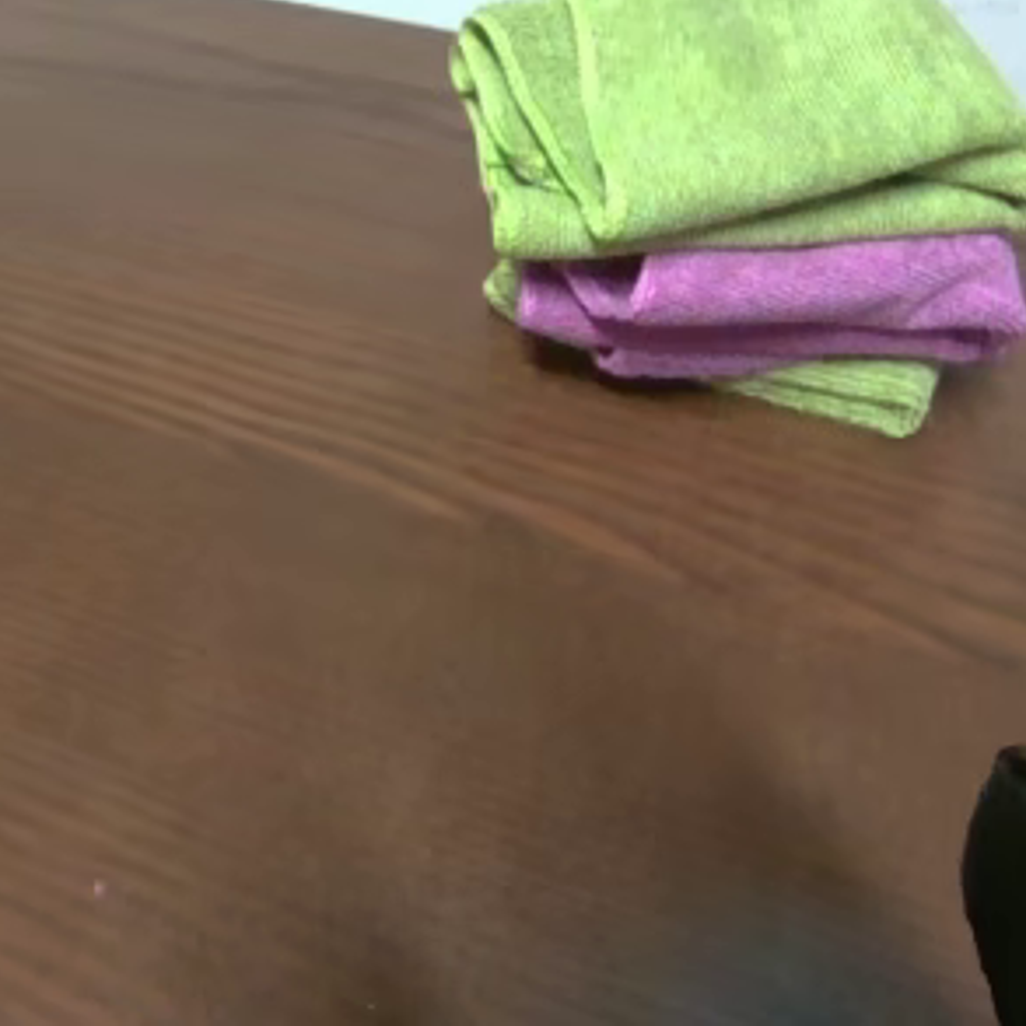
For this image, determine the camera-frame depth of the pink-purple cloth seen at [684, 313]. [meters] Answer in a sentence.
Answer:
The pink-purple cloth seen at [684, 313] has a depth from the camera of 0.323 m.
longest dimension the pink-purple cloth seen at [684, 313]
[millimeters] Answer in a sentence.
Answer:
At its longest, the pink-purple cloth seen at [684, 313] measures roughly 146 mm.
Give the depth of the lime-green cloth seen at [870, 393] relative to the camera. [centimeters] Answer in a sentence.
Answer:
The z-distance from the camera to the lime-green cloth seen at [870, 393] is 36.1 cm.
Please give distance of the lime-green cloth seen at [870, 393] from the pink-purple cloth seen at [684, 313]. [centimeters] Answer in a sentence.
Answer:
A straight line from the lime-green cloth seen at [870, 393] to the pink-purple cloth seen at [684, 313] would be 8.0 cm long.
